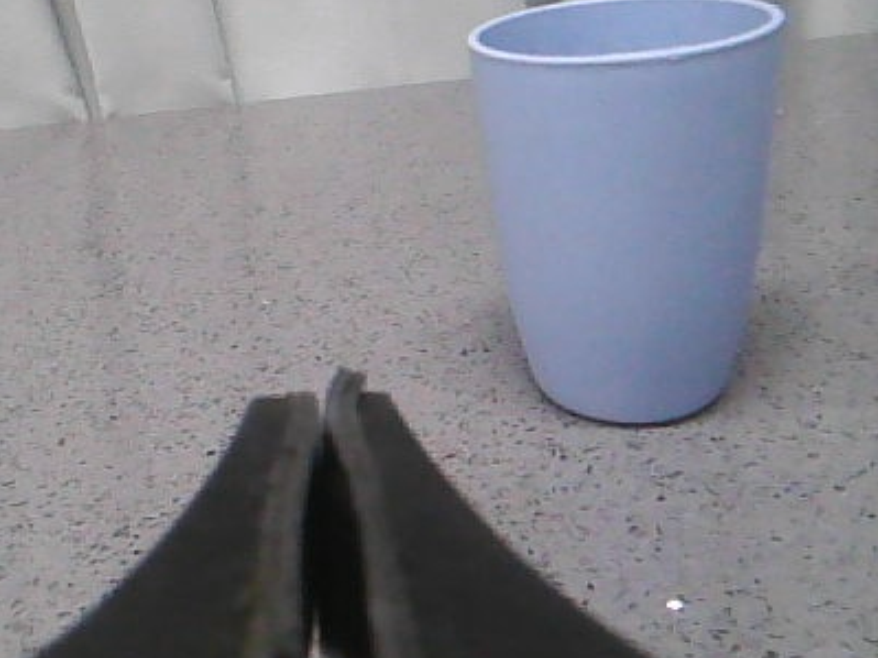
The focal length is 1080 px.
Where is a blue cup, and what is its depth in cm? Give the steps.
Location: (628, 203)
Edge pixels: (494, 209), (764, 209)
Size in the image = 764 - 494 = 270 px
True size: about 6.8 cm
Depth = focal length * true size / size in the image = 1080 * 6.8 / 270 = 27.2 cm
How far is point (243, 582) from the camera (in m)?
0.08
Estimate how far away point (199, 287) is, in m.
0.42
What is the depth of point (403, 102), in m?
0.65
